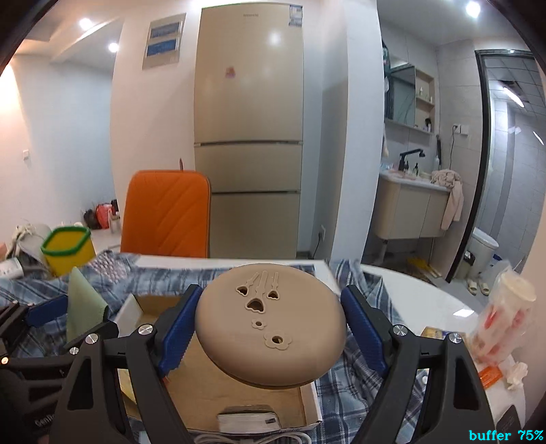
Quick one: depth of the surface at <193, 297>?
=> 9.9 centimetres.
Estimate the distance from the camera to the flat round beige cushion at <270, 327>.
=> 8.7 centimetres.
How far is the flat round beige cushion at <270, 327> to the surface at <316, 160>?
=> 154.3 centimetres.
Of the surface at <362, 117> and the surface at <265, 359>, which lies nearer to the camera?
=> The surface at <265, 359>.
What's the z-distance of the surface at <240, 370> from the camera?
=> 7.1 centimetres.
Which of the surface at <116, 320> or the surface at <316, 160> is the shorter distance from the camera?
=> The surface at <116, 320>.
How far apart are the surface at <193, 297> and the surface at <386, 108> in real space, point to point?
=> 181.6 centimetres.
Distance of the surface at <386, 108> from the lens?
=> 127.5 centimetres.
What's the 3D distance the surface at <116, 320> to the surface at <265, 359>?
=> 25.4 centimetres.
